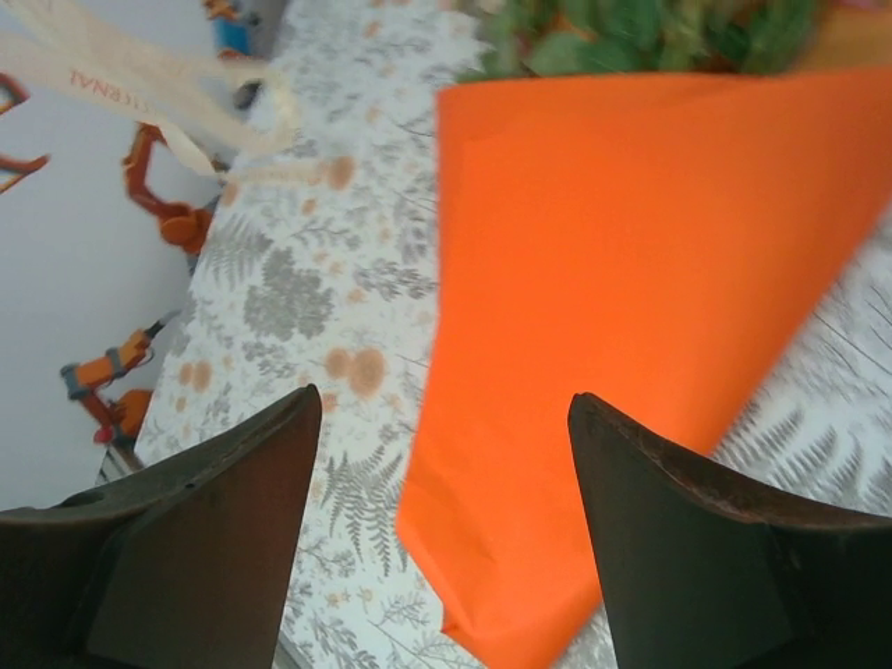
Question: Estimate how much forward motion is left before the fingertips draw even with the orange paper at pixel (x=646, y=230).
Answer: 17.0 centimetres

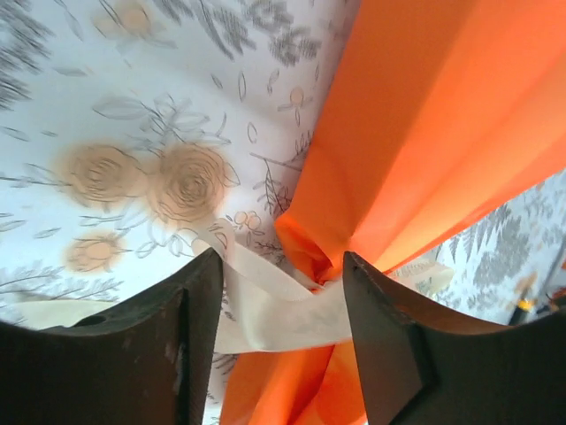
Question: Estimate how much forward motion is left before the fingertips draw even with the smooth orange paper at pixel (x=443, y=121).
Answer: 4.8 centimetres

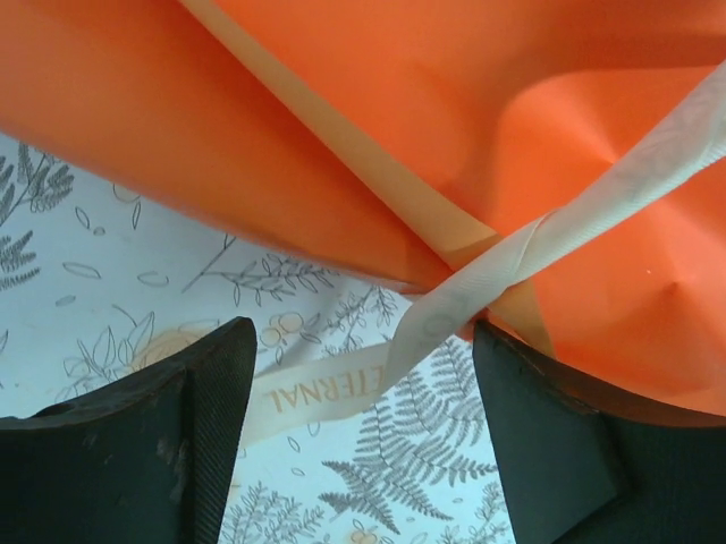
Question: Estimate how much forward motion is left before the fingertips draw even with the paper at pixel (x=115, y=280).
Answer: 2.1 centimetres

